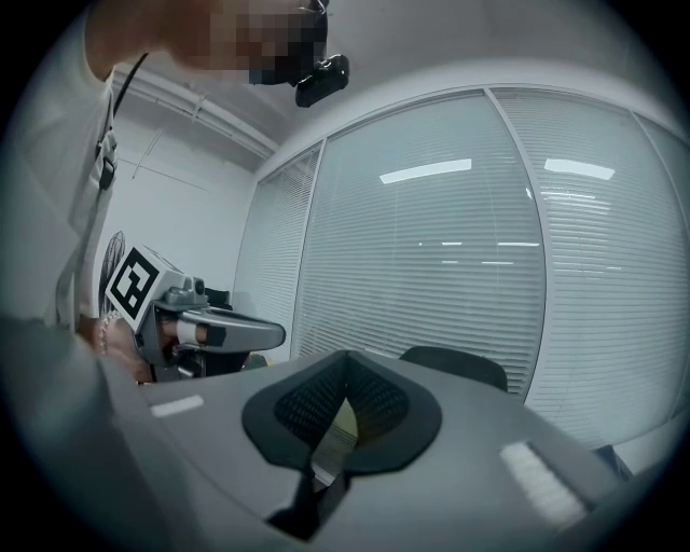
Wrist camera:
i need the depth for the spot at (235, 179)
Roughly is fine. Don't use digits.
One hundred sixty centimetres

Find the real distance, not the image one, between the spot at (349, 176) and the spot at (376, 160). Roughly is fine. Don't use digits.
Seventeen centimetres

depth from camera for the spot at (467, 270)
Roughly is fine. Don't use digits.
Forty-six centimetres

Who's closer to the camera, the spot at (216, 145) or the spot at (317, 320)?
The spot at (317, 320)

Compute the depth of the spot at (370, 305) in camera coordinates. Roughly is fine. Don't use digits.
Sixty-five centimetres

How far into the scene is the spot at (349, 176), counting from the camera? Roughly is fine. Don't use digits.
Eighty-three centimetres

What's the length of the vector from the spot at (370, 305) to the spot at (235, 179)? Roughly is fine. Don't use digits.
Two hundred fourteen centimetres

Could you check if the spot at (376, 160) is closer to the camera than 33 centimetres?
No

